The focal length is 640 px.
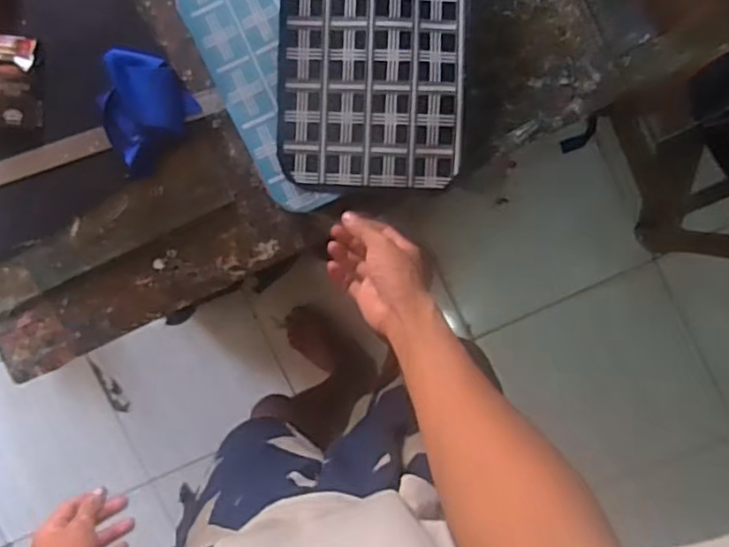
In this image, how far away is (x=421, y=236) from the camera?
1402 mm

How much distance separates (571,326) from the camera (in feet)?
4.97

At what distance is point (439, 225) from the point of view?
1.40m

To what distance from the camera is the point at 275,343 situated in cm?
146.1

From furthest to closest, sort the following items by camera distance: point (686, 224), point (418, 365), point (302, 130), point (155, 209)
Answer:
point (686, 224), point (155, 209), point (302, 130), point (418, 365)

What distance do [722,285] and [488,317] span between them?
483 mm

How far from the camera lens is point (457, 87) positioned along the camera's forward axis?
625mm

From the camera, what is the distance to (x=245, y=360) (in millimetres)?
1501

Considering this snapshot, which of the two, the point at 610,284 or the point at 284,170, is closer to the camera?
the point at 284,170

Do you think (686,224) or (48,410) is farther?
(48,410)

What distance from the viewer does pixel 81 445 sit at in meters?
1.60

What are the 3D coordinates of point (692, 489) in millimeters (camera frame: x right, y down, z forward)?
(729, 469, 1554)

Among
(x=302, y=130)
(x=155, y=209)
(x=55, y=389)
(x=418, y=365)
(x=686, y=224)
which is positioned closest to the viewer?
(x=418, y=365)

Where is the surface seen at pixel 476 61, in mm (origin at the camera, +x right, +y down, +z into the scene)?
(124, -237, 689)

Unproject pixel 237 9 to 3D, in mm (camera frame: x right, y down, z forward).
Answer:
(-131, -273, 619)

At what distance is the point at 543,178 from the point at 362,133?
2.776 feet

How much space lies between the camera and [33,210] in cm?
76.6

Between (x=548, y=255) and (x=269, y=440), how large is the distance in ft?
2.87

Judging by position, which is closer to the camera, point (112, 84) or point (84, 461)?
point (112, 84)

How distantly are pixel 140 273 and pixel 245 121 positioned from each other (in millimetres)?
243

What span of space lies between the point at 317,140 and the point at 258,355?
3.018 ft

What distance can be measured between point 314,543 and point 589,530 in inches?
6.18

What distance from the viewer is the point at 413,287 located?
1.882ft
